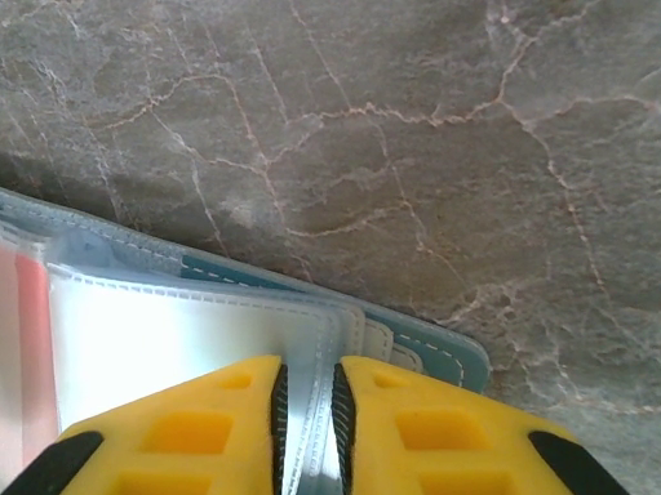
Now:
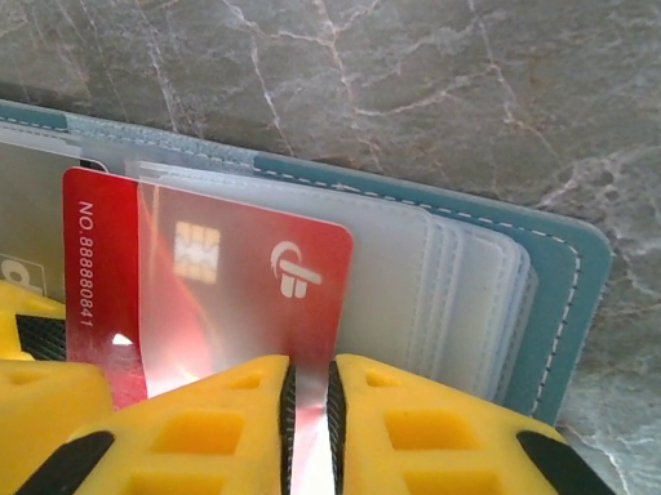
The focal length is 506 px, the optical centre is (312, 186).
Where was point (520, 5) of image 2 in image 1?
[426, 155]
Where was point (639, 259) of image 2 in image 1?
[535, 369]
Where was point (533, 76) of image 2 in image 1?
[440, 214]
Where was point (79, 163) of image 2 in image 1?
moved
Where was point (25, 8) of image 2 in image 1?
out of view
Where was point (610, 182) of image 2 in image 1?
[507, 304]
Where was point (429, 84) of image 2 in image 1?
[351, 213]
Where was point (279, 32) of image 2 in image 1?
[217, 159]
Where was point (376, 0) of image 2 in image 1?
[302, 139]
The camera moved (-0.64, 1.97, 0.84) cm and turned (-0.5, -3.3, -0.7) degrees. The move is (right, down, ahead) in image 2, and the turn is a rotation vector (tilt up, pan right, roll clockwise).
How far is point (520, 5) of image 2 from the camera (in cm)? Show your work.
In image 1: (426, 155)
Lens distortion: small
With the camera's turn undone = (426, 155) rotated by (0.5, 3.3, 0.7) degrees = (458, 152)
Shift in y = 152 - 5 = 147 px
Pixels from centre = 152 - 186 = -34 px
Depth = (focal length × move down - pixels from centre × move ahead) / shift = (506 × 1.97 - (-34) × 0.84) / 147 = (996.82 - (-28.56)) / 147 = 1025.38 / 147 = 7.0 cm
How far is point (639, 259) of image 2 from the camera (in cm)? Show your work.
In image 1: (535, 369)
Lens distortion: small
With the camera's turn undone = (535, 369) rotated by (0.5, 3.3, 0.7) degrees = (568, 372)
Shift in y = 372 - 259 = 113 px
Pixels from centre = 372 - 186 = 186 px
Depth = (focal length × move down - pixels from centre × move ahead) / shift = (506 × 1.97 - 186 × 0.84) / 113 = (996.82 - 156.24) / 113 = 840.58 / 113 = 7.4 cm
